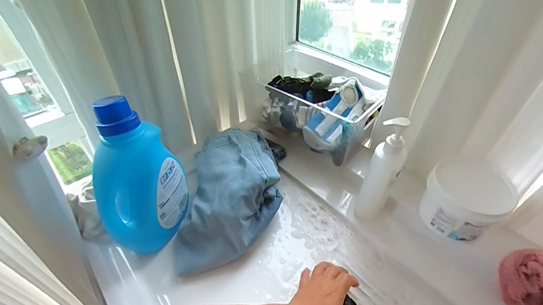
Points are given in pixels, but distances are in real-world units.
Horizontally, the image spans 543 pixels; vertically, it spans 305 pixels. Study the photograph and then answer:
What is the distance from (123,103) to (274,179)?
293 millimetres

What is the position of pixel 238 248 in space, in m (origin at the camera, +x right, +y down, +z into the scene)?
(-0.061, 0.176, 0.506)

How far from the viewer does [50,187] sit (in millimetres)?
498

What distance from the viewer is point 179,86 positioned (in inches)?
26.19

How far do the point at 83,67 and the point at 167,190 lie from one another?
11.49 inches

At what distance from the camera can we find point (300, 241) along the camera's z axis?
1.862 ft

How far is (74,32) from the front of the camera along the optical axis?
47.3 cm

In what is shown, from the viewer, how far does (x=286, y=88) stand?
0.748 meters

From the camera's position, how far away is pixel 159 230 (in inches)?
21.47

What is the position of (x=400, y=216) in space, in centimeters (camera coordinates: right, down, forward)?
(29.4, 14.6, 63.1)

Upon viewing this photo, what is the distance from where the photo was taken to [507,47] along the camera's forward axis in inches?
15.64

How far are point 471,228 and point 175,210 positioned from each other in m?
0.543

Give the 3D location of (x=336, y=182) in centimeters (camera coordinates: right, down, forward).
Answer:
(17.4, 8.1, 74.3)

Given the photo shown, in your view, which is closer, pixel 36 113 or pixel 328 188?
pixel 328 188

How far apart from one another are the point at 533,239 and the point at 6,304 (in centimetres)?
98.1

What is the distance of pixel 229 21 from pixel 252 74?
170 mm

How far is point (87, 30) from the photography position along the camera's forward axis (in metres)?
0.476

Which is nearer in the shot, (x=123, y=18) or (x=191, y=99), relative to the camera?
(x=123, y=18)

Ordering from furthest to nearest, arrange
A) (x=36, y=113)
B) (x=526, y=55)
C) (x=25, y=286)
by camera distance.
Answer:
(x=36, y=113) > (x=25, y=286) > (x=526, y=55)

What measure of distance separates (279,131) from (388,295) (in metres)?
0.435

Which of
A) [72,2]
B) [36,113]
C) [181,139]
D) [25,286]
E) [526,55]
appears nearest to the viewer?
[526,55]

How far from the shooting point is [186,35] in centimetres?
60.3

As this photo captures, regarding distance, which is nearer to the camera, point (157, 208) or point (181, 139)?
point (157, 208)
